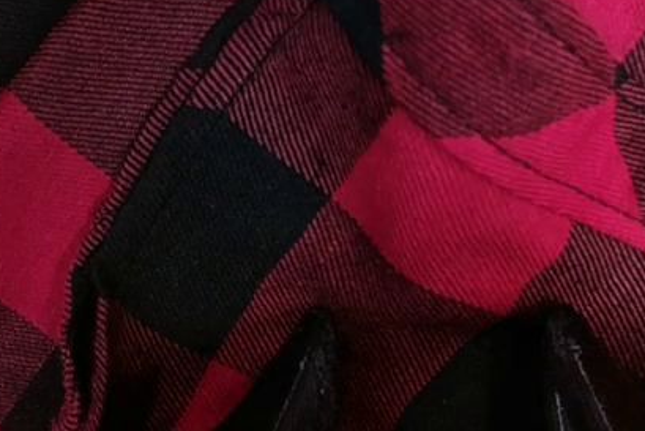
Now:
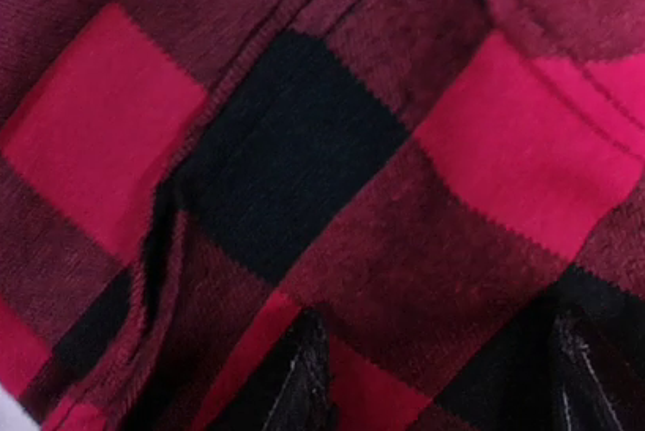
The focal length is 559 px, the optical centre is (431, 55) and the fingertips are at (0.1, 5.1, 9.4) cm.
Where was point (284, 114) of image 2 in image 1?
[194, 191]
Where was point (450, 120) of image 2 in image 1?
[366, 189]
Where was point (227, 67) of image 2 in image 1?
[129, 148]
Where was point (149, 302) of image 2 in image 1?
[80, 388]
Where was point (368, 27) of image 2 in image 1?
[270, 95]
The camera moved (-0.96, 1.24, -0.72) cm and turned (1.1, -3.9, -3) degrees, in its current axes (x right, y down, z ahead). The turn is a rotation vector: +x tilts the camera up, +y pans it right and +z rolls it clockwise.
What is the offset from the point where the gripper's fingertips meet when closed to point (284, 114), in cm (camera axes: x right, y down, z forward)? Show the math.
Match in image 1: (194, 191)
Lens distortion: too large to triangulate
Depth by eye: about 9.2 cm
Right of the camera = (x - centre x) * depth / focal length = (284 - 431) * 9.2 / 559 = -2.4 cm
Down from the camera = (y - centre y) * depth / focal length = (114 - 55) * 9.2 / 559 = 1.0 cm
From the fingertips = (right, down, depth) - fingertips = (-2.4, 1.0, 9.2) - (0.1, 5.1, 9.4) = (-2.5, -4.1, -0.2) cm
Between the fingers? no
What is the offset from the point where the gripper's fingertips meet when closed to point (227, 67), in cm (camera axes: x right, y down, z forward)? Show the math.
Match in image 1: (129, 148)
Lens distortion: too large to triangulate
Depth by eye: about 9.0 cm
Right of the camera: about -3.5 cm
Down from the camera: about 0.2 cm
From the fingertips = (right, down, depth) - fingertips = (-3.5, 0.2, 9.0) - (0.1, 5.1, 9.4) = (-3.6, -4.9, -0.4) cm
Between the fingers? no
